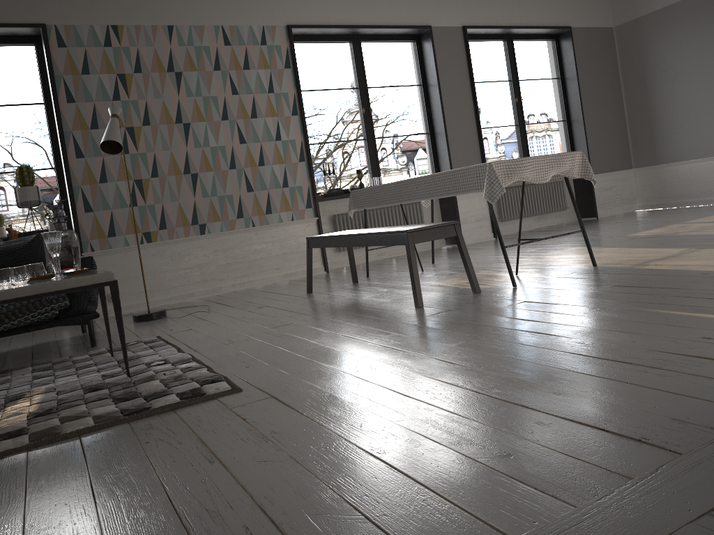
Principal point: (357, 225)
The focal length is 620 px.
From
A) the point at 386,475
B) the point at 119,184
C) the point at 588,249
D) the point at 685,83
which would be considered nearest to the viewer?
the point at 386,475

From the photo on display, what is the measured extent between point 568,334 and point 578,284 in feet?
3.85

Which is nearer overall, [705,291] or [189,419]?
[189,419]

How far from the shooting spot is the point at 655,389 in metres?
1.72

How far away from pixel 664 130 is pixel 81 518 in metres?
8.58

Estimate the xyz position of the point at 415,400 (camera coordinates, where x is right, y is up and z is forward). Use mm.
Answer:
(183, -552, 1938)

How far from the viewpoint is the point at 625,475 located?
49.8 inches

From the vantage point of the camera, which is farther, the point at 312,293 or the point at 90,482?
the point at 312,293

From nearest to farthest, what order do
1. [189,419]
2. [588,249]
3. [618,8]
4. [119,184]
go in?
[189,419] < [588,249] < [119,184] < [618,8]

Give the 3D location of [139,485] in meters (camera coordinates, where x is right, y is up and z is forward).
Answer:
(-0.56, -0.67, 1.59)

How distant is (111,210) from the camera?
18.3 feet

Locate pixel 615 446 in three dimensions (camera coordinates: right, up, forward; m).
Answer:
(0.59, -0.50, 1.40)

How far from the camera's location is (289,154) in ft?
21.0

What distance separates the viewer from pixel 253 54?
6.26 meters

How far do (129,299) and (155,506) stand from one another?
4444 mm

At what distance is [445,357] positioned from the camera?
94.0 inches

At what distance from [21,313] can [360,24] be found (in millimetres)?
4678

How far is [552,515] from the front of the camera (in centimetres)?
115

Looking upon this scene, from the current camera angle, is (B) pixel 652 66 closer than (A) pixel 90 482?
No

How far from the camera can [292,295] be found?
16.6 feet

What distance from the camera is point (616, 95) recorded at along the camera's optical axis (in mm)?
8709

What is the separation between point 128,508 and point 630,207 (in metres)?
8.53

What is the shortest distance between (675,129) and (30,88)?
33453 mm
